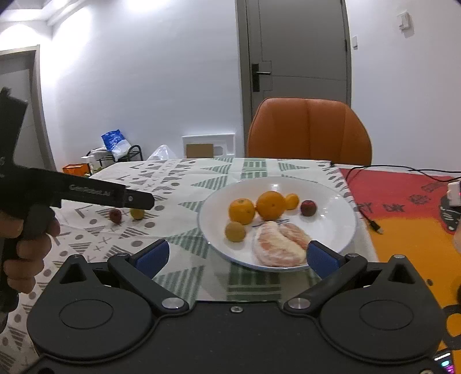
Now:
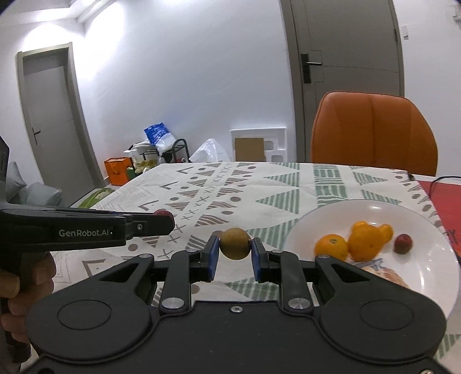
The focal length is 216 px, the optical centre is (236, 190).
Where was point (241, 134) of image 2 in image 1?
[192, 140]
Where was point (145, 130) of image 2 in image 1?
[103, 136]
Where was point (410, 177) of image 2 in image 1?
[331, 165]
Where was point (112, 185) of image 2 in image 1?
hidden
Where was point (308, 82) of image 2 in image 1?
[256, 91]
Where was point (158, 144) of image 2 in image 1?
[114, 150]
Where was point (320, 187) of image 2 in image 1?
[245, 173]
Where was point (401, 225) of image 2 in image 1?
[307, 194]
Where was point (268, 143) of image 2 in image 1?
[217, 148]
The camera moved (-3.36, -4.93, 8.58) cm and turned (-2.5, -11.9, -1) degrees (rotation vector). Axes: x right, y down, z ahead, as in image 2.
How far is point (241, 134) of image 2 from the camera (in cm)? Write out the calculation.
In image 1: (192, 140)
Lens distortion: small
Corrected for the turn = (192, 140) rotated by (2.5, 11.9, 1) degrees = (238, 131)
Parallax in x = 238 - 241 = -3 px, too small to triangulate
Estimated depth ~ 172.5 cm
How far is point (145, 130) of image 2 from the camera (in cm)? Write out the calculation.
In image 1: (103, 136)
Lens distortion: too large to triangulate
Estimated depth ~ 179.4 cm
